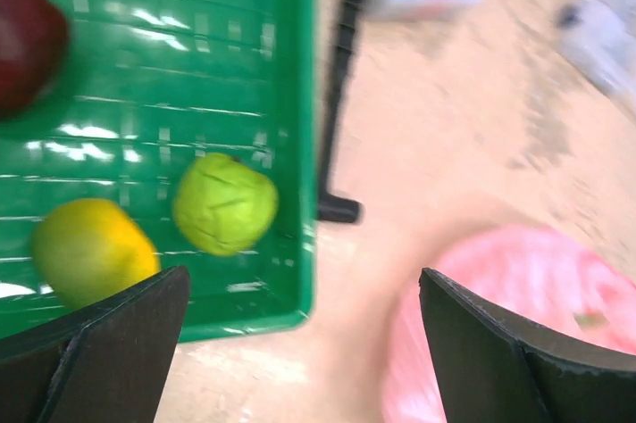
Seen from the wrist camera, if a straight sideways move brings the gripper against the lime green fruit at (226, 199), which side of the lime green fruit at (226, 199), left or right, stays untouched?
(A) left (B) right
A

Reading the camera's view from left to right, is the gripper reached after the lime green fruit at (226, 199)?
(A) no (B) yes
B

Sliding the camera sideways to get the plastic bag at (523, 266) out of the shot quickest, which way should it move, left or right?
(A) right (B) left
B

